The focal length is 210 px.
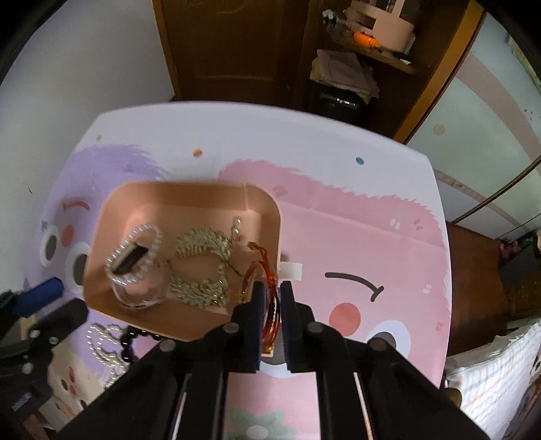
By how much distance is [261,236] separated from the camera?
199mm

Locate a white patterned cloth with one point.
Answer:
(490, 372)

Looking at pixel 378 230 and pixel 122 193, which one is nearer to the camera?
pixel 122 193

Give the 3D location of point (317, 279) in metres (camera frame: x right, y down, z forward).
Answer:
(0.044, 0.045, 0.192)

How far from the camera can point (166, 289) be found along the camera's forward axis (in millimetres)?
168

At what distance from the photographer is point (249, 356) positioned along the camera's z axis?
2.56 inches

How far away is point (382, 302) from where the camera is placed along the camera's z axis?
0.614ft

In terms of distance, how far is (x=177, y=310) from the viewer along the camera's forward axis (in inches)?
6.59

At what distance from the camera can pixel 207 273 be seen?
181mm

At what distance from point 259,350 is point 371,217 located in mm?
205

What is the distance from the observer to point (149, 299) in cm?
16.9

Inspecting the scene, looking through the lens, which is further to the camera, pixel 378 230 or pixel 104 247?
pixel 378 230

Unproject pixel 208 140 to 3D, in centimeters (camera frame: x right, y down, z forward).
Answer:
(-8.3, -12.1, 24.4)

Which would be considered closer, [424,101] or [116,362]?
[116,362]

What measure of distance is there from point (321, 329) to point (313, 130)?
26.5cm

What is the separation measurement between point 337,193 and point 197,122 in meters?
0.219

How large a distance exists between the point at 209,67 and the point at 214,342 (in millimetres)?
1461

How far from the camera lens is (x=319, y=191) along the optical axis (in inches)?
8.96
